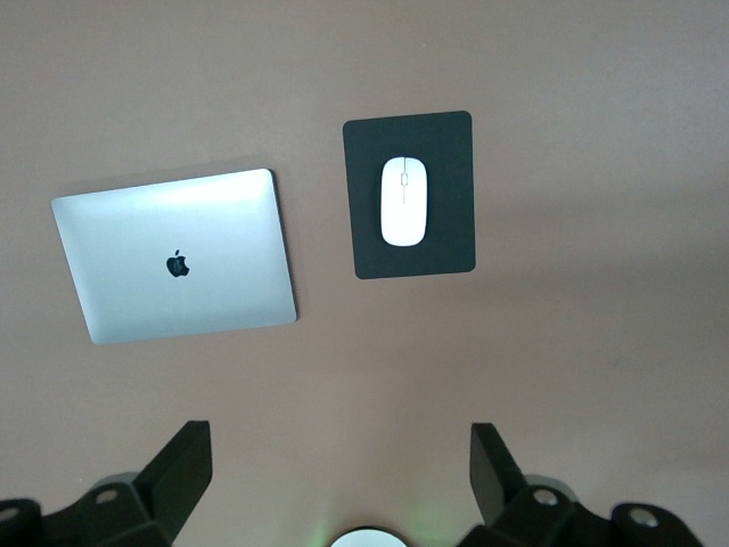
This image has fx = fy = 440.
**Question:** Which object is larger in real-world size, the white mouse or the silver laptop?
Options: the silver laptop | the white mouse
**Answer:** the silver laptop

**Question:** which way does the white mouse need to move to get to the silver laptop? left or right?
Options: right | left
**Answer:** left

